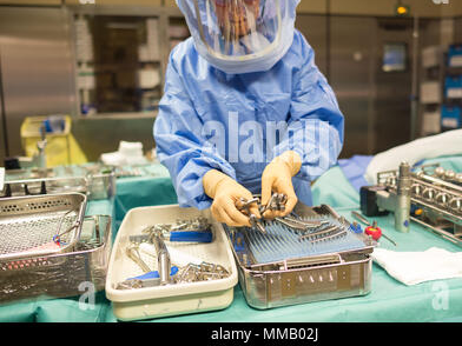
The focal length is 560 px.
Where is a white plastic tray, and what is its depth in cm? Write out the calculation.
Pixel: (170, 292)
Opposite edges: (107, 273), (236, 266)
Apparent size = sqrt((236 - 107)^2 + (273 - 266)^2) = 129 px
Real size ≈ 26.7 cm
Distance from the camera = focal length * real size / apparent size = 560 * 26.7 / 129 = 115.9 cm
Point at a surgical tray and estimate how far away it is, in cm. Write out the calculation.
Pixel: (303, 266)
Opposite edges: (238, 268), (371, 261)
Apparent size = sqrt((371 - 238)^2 + (268 - 261)^2) = 133 px
Real size ≈ 28.5 cm
Distance from the camera = focal length * real size / apparent size = 560 * 28.5 / 133 = 120.0 cm
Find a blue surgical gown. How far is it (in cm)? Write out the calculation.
Pixel: (245, 120)
Opposite edges: (153, 130), (340, 113)
Apparent size = sqrt((340 - 153)^2 + (130 - 113)^2) = 188 px
Real size ≈ 51.7 cm
Distance from the camera = focal length * real size / apparent size = 560 * 51.7 / 188 = 154.0 cm
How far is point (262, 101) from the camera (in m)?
1.535
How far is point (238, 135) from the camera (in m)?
1.540
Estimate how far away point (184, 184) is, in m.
1.358
